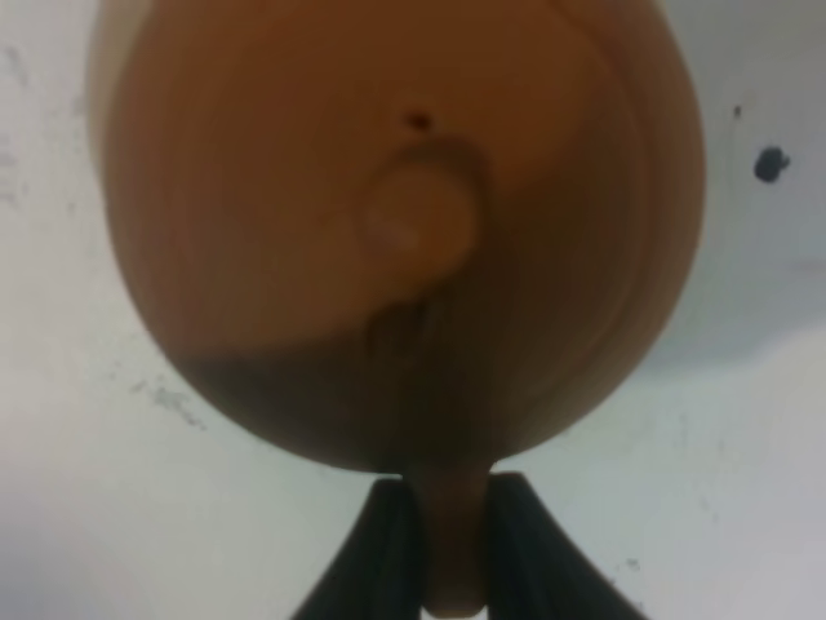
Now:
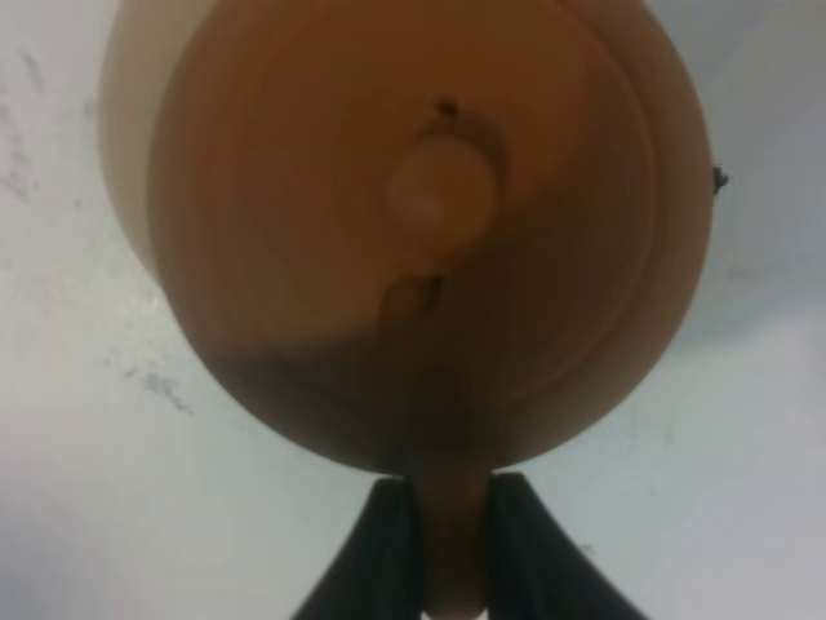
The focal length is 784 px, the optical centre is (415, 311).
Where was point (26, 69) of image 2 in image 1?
[9, 62]
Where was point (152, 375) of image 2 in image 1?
[161, 389]
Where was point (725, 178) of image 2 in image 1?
[787, 161]
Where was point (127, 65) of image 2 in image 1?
[118, 54]
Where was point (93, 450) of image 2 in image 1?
[101, 468]
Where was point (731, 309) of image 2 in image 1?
[790, 305]
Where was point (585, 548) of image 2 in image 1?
[629, 561]
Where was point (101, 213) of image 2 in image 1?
[98, 218]
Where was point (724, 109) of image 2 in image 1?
[784, 84]
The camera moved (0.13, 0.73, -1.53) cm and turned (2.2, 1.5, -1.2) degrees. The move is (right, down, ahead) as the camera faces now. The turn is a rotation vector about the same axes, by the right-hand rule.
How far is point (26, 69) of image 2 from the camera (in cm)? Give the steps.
Same point in image 1: (9, 62)
Lens distortion: small
With the camera's turn undone = (9, 62) rotated by (-2.2, -1.5, 1.2) degrees = (-7, 83)
Parallax in x = -7 - 26 = -33 px
Pixels from centre = -7 - 415 = -422 px
Depth = (focal length · move right - pixels from centre · move ahead) / parallax = (784 · 0.13 - (-422) · (-1.53)) / (-33) = (101.92 - 645.66) / (-33) = -543.74 / (-33) = 16.5 cm
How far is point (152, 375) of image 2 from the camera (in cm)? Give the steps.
Same point in image 1: (161, 389)
Lens distortion: small
With the camera's turn undone = (161, 389) rotated by (-2.2, -1.5, 1.2) degrees = (135, 415)
Parallax in y = 415 - 375 = 40 px
Pixels from centre = 415 - 311 = 104 px
Depth = (focal length · move down - pixels from centre · move ahead) / parallax = (784 · 0.73 - 104 · (-1.53)) / 40 = (572.32 - (-159.12)) / 40 = 731.44 / 40 = 18.3 cm
